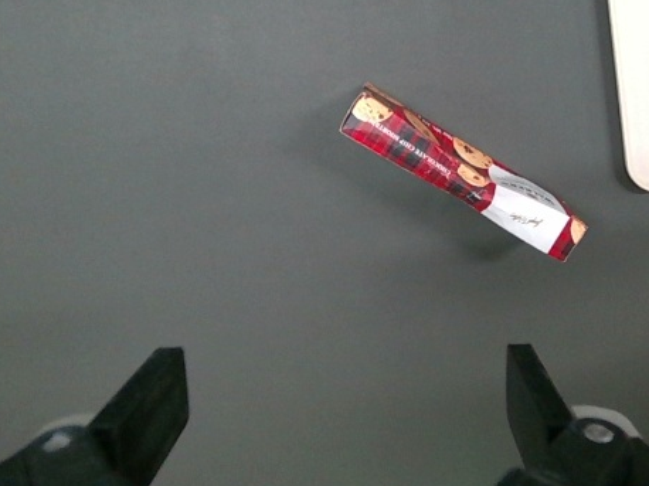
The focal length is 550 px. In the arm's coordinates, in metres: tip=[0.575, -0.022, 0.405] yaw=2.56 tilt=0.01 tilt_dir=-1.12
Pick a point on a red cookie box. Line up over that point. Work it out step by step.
Red cookie box: at (380, 122)
Where the gripper would land: (370, 159)
Gap right in the picture ≈ 0.011 m
Gap up in the picture ≈ 0.043 m
Picture right, in the arm's axes = (cos(yaw), sin(yaw)) = (cos(2.56), sin(2.56)) = (-0.836, 0.549)
Picture up, in the arm's axes = (-sin(yaw), cos(yaw)) = (-0.549, -0.836)
Move = gap right * picture right + gap up * picture up = 0.011 * (-0.836, 0.549) + 0.043 * (-0.549, -0.836) = (-0.033, -0.030) m
Goal = tip + move = (0.575, -0.022) + (-0.033, -0.030) = (0.542, -0.052) m
Distance to move = sqrt((-0.033)^2 + (-0.030)^2) = 0.045 m
Lined up already (within 0.02 m)? 0.045 >= 0.02, so no
